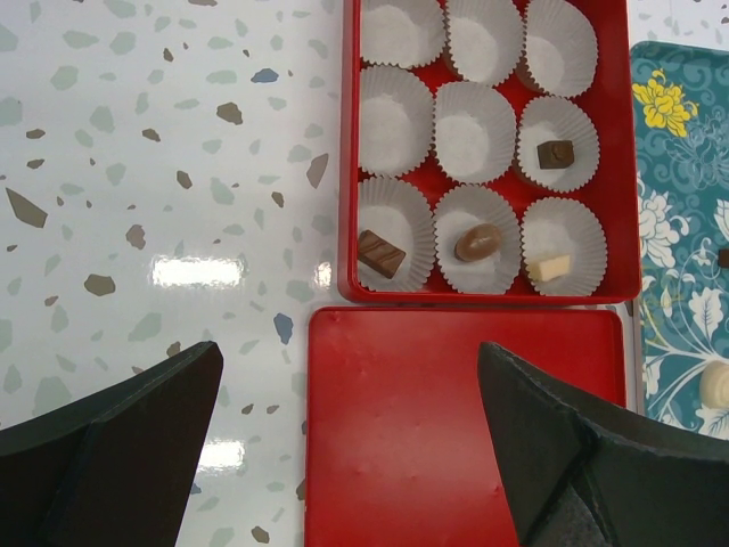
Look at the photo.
Camera-to-teal flowered tray at x=679, y=82 range? -> Roughly 393 mm.
The red lid at x=403, y=472, left of the hand or right of it? -> Right.
How much further along its pointing direction must the tool tip go to reach the level of the red lid at x=403, y=472? -> Roughly 26 mm.
The teal flowered tray at x=679, y=82 — left of the gripper or not? Yes or no? -> No.
